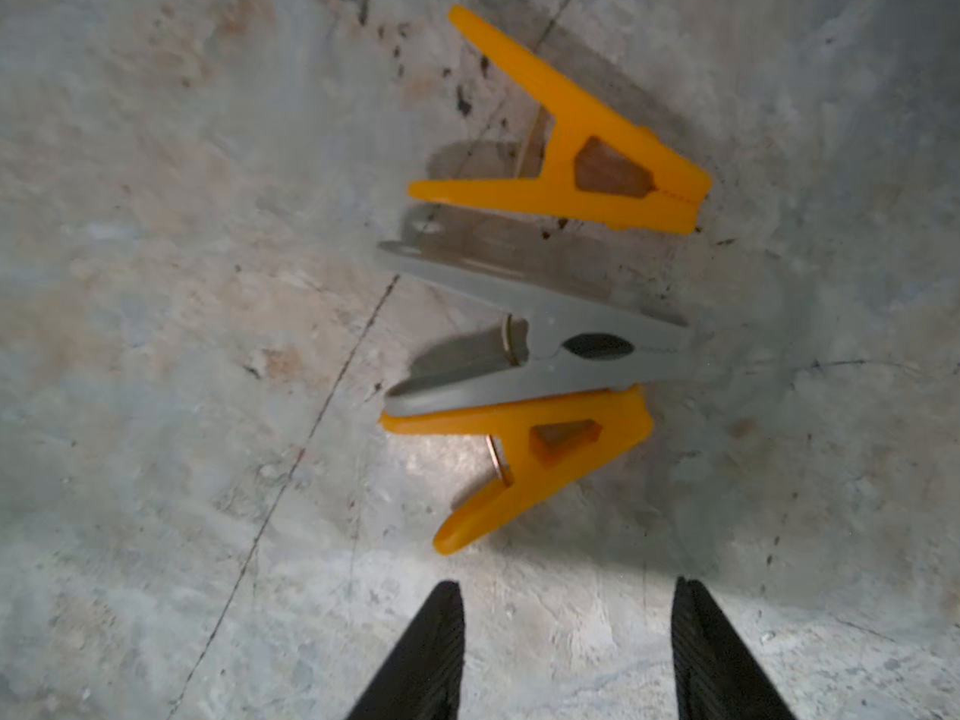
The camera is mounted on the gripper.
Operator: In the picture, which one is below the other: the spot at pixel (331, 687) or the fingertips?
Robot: the spot at pixel (331, 687)
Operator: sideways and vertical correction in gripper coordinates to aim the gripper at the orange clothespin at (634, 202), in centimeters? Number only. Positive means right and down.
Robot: [+1.3, -6.6]
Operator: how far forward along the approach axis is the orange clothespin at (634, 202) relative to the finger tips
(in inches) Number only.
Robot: 0.9
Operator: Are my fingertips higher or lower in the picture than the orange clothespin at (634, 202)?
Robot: lower
